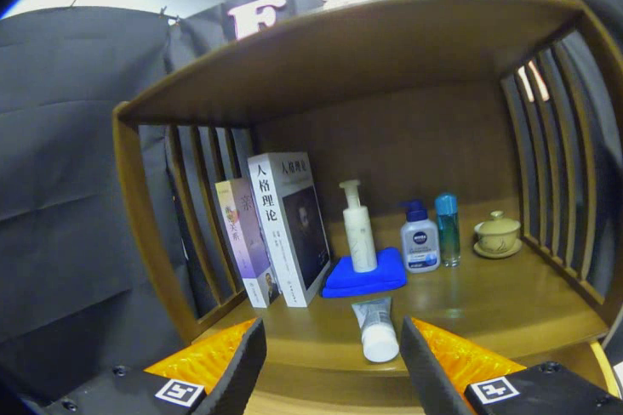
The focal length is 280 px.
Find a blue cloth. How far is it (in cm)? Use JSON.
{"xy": [347, 284], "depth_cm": 42.1}
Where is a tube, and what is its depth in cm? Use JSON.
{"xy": [374, 309], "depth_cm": 31.9}
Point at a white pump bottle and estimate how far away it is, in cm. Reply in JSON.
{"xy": [358, 224], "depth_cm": 45.8}
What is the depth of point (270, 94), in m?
0.378
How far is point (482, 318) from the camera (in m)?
0.279
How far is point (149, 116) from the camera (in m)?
0.300
